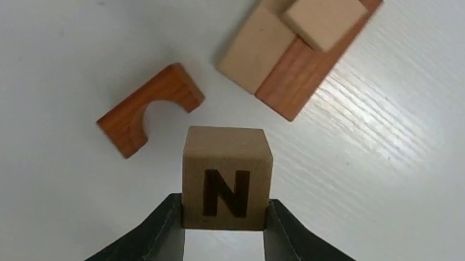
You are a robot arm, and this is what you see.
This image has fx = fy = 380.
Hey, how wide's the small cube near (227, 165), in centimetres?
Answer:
2.9 cm
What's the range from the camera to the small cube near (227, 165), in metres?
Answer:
0.123 m
